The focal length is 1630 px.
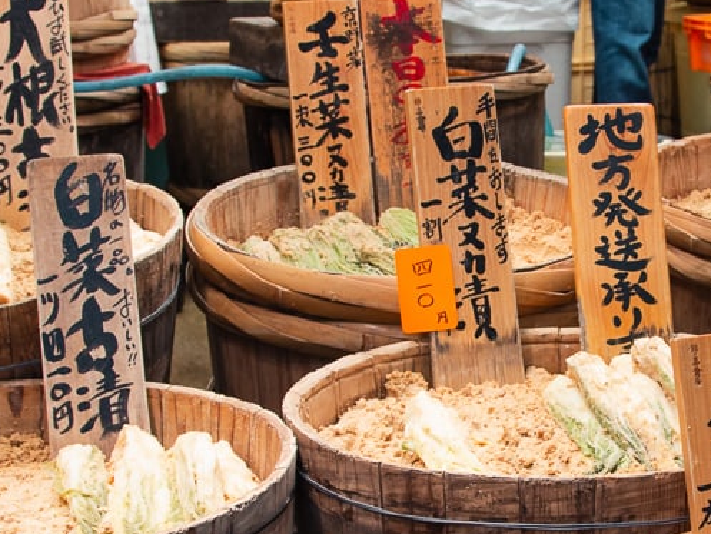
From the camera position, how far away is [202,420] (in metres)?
3.37

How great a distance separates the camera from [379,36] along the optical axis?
4.56 meters

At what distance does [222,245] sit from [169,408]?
0.64 metres

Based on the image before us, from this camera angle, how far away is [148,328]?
12.8ft

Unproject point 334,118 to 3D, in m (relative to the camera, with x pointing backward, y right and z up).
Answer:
(-4.48, -0.06, 0.40)

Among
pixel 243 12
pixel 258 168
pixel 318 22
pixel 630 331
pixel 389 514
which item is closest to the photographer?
pixel 389 514

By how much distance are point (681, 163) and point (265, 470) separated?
7.74ft

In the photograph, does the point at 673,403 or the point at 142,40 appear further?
the point at 142,40

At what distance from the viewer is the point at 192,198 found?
273 inches

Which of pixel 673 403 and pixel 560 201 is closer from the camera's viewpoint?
pixel 673 403

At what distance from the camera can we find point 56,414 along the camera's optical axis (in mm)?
3321

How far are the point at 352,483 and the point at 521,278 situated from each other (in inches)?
38.4

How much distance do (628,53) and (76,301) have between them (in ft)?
18.4

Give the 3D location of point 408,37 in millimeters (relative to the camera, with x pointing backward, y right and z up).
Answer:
(-4577, 150, 634)

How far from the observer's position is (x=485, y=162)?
3637 mm

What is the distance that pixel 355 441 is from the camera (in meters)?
3.22

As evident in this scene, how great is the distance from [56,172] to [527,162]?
2678mm

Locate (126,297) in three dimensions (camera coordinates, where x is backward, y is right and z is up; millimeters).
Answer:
(-3320, -453, -62)

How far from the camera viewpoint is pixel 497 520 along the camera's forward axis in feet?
9.17

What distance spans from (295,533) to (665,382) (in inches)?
32.5

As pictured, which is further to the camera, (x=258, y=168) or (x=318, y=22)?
(x=258, y=168)

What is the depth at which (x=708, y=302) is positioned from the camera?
164 inches

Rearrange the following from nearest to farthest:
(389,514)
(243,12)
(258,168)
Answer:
1. (389,514)
2. (258,168)
3. (243,12)
